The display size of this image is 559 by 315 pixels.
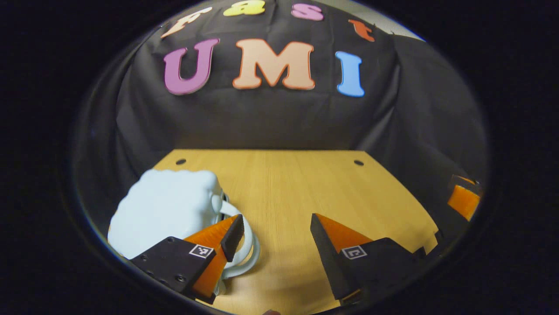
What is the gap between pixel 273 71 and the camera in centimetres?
45.2

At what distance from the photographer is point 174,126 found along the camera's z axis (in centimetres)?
52.7

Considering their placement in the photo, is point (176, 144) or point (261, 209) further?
point (176, 144)

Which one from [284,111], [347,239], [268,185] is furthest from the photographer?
[284,111]

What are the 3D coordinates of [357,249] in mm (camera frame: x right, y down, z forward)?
(52, 67, 63)

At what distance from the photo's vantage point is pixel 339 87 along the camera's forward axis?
0.518 meters

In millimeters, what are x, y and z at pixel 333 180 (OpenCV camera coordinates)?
(192, 80, 457)

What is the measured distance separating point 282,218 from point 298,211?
47mm

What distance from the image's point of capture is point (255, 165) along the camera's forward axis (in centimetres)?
53.3

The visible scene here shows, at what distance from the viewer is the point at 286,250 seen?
22.8cm

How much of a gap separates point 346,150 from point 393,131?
12.91 inches

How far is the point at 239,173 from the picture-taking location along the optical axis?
0.478 metres

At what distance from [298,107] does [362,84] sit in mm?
383

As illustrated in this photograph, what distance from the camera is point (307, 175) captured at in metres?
0.485

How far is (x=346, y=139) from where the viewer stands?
682 mm

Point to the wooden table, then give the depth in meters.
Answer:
(297, 183), 0.439 meters

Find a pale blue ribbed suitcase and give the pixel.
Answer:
(163, 210)

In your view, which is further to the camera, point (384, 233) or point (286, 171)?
point (286, 171)

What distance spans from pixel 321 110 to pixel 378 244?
62.2cm
